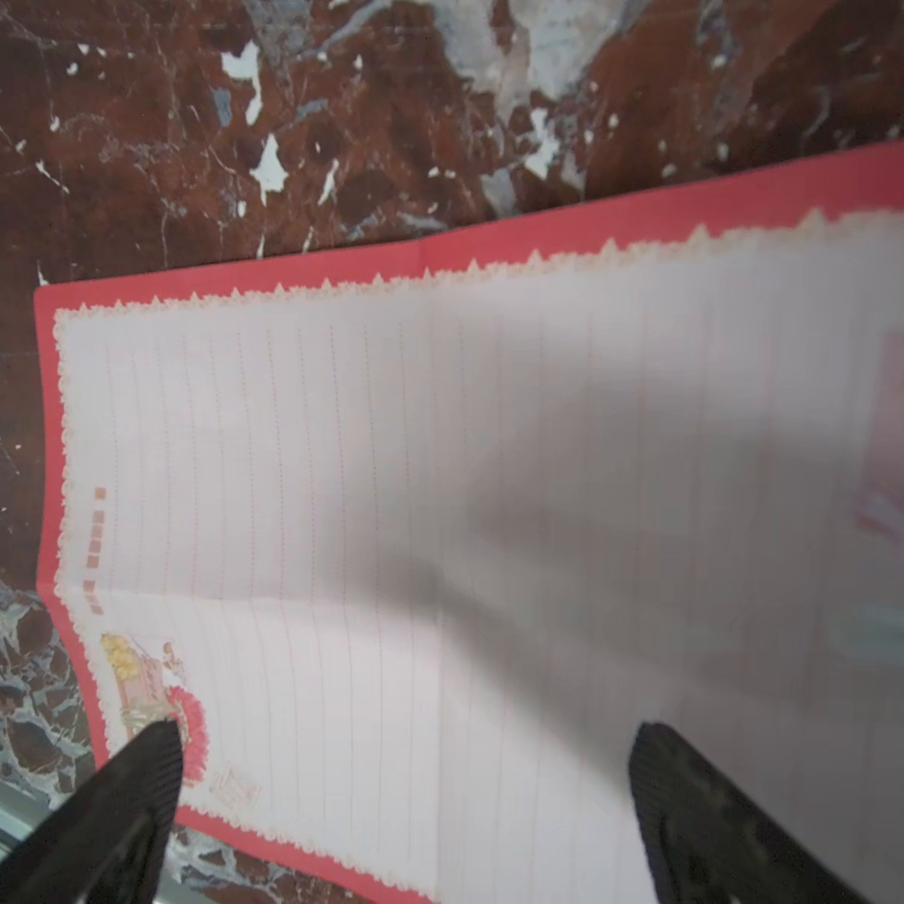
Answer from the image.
How far is the paper at pixel (476, 497) from the fingertips, broken down into sideways, up-down and forward-back?
16 millimeters to the right, 25 millimeters up, 42 millimeters forward

